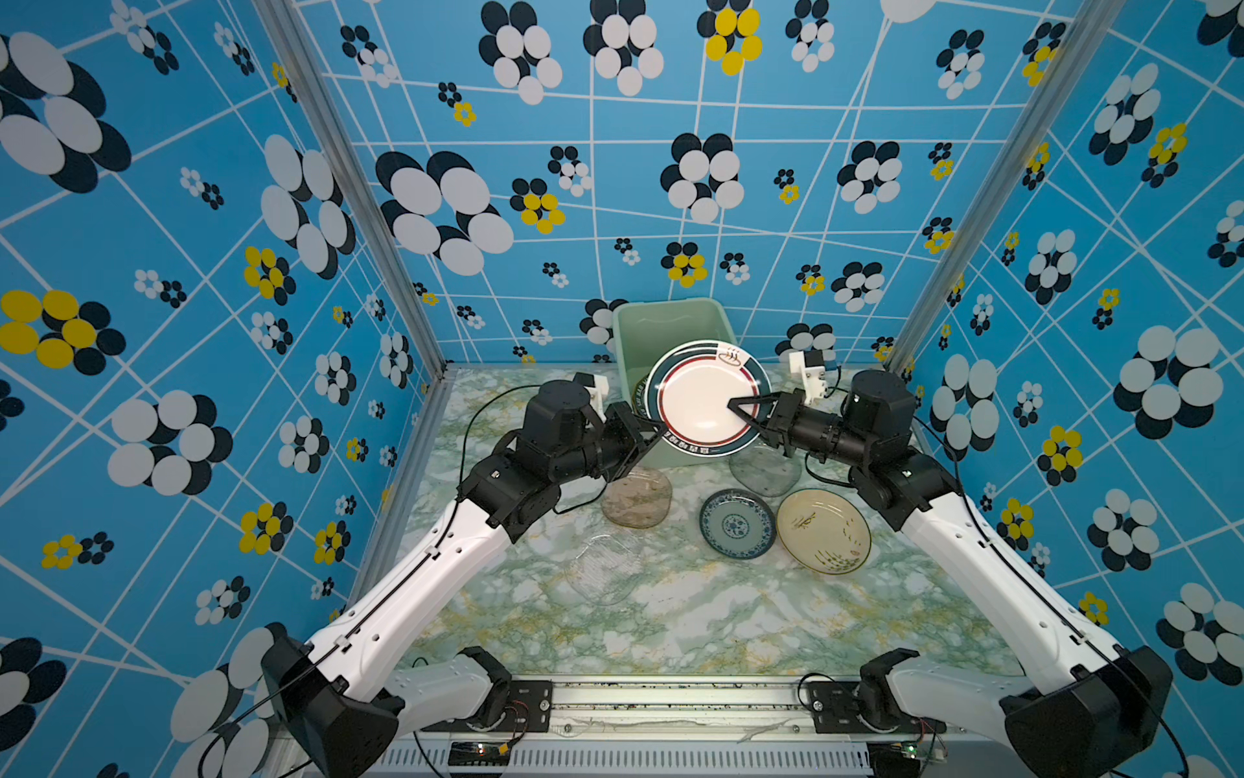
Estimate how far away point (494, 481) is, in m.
0.496
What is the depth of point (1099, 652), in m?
0.399
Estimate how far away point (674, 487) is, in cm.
100.3
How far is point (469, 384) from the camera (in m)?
1.200
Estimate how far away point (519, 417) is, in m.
1.124
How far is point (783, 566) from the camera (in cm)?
89.9
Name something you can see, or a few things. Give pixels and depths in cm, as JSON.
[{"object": "blue floral ceramic plate", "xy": [737, 523], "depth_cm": 95.3}, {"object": "beige ceramic plate", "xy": [821, 529], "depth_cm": 94.1}, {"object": "aluminium front rail", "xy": [735, 718], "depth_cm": 75.0}, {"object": "clear glass plate", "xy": [606, 568], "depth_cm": 90.0}]
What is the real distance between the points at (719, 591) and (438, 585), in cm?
57.3
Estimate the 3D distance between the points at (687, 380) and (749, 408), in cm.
10.3
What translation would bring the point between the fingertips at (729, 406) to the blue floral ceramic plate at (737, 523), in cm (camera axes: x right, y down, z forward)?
6.6, 23.3, 25.9
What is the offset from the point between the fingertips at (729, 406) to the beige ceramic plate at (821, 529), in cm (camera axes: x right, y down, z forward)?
23.0, 24.1, 24.7
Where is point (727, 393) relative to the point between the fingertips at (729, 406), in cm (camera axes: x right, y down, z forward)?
-0.1, -1.9, 0.8
